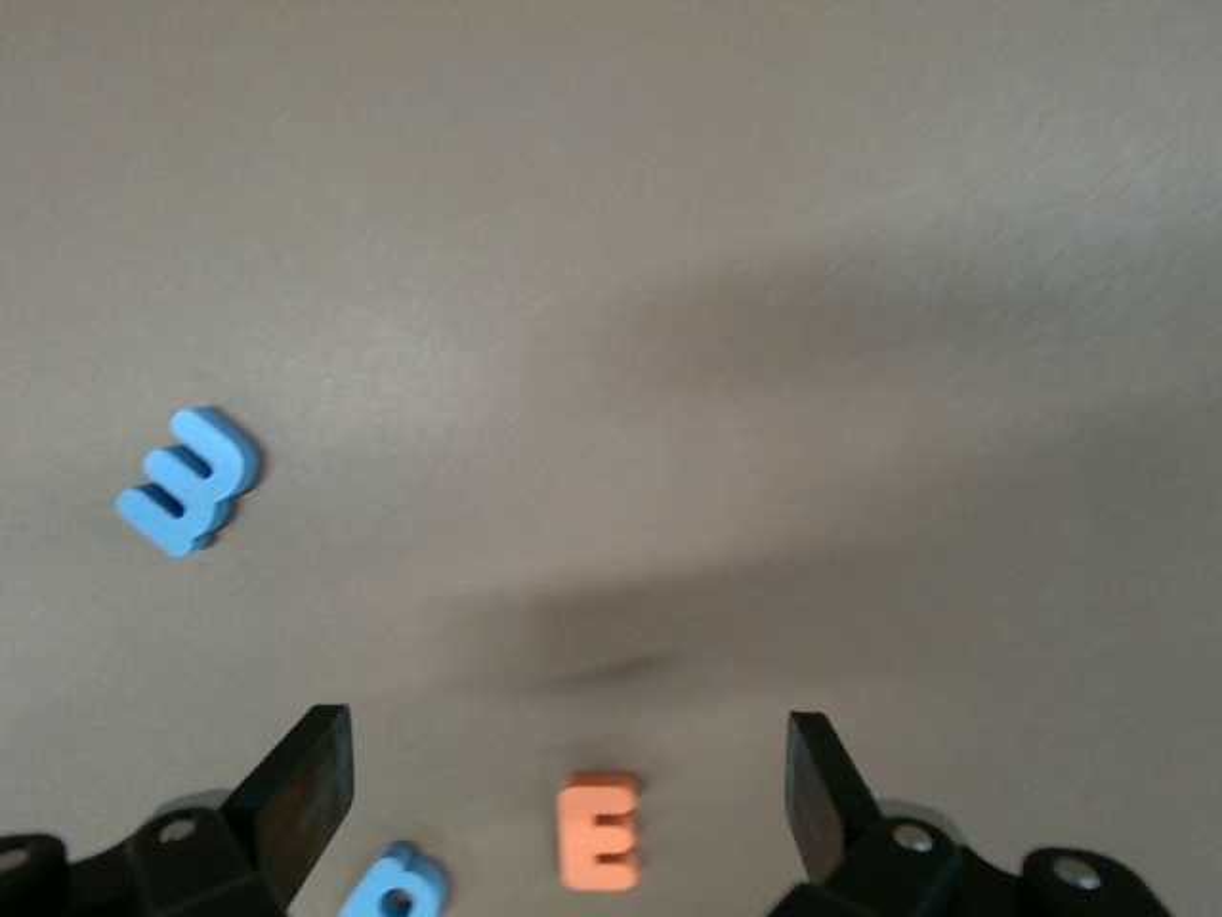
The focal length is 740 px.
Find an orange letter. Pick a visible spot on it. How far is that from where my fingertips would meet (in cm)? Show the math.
Where the fingertips would meet: pixel (570, 746), depth ≈ 16.4 cm
Orange letter: pixel (598, 835), depth ≈ 20.3 cm
Ahead = object depth - fingertip depth = 20.3 - 16.4 = 3.9 cm
Right of the fingertips ≈ 0.5 cm
Down from the fingertips ≈ 4.0 cm
Total distance = √(ahead² + right² + down²) = √(3.9² + 0.5² + 4.0²) = 5.6 cm
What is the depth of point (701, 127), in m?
0.18
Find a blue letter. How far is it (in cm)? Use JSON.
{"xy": [396, 887], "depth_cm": 21.8}
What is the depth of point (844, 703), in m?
0.20
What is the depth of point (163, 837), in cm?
10.2
